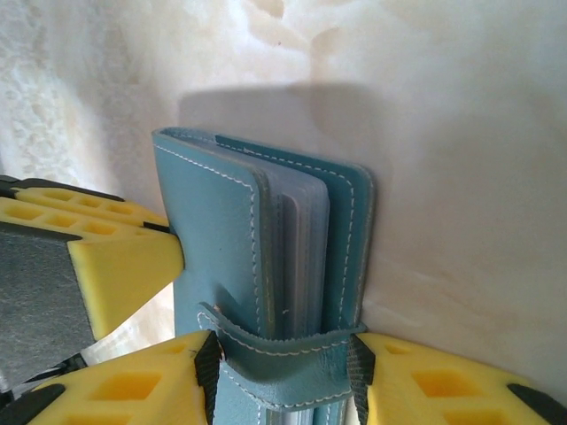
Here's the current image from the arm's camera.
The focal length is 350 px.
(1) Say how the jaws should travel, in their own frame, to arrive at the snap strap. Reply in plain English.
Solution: 1 mm right, 1 mm down and 8 mm back in the gripper frame.
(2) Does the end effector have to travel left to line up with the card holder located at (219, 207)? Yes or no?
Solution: yes
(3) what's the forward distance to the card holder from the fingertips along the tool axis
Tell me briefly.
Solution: Close to 13 mm.
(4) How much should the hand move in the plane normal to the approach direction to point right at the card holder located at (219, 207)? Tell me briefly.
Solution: You'd move 17 mm left and 36 mm up.
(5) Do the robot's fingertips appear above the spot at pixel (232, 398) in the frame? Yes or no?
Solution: Yes.
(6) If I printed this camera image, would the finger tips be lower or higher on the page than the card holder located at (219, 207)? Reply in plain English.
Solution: In the camera image, the finger tips appear lower than the card holder located at (219, 207).
